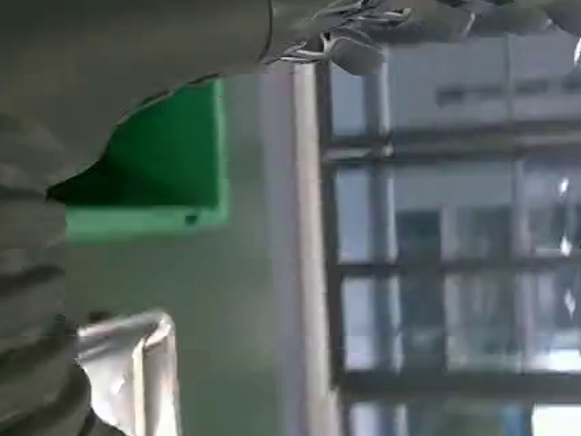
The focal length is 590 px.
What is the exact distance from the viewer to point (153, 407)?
1.351 ft

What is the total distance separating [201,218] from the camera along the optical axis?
1.544 ft

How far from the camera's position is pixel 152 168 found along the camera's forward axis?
0.511 m

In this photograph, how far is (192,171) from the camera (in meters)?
0.501
